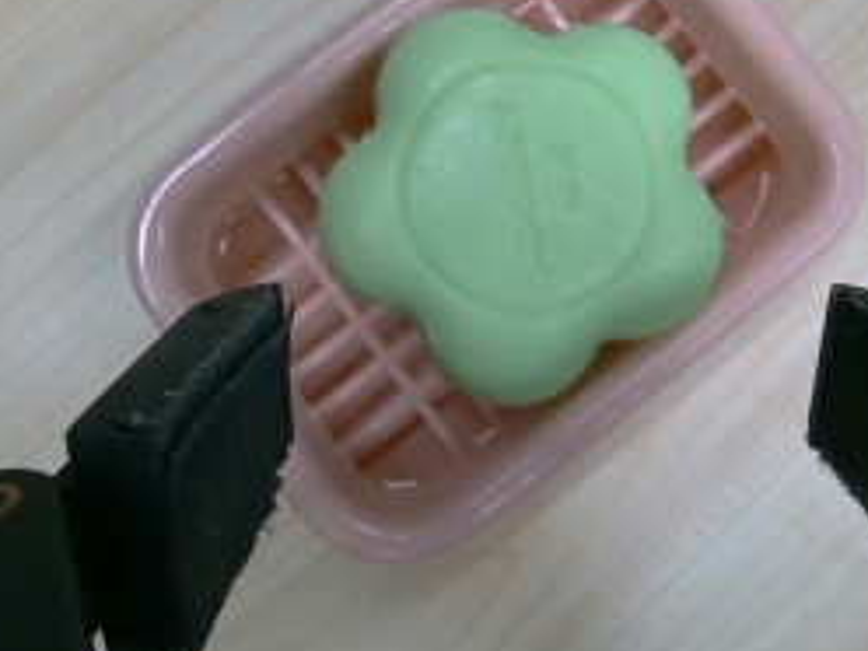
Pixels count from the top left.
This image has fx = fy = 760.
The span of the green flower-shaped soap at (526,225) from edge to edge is 6.4 centimeters.
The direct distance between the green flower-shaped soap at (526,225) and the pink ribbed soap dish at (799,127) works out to 6.2 centimeters.
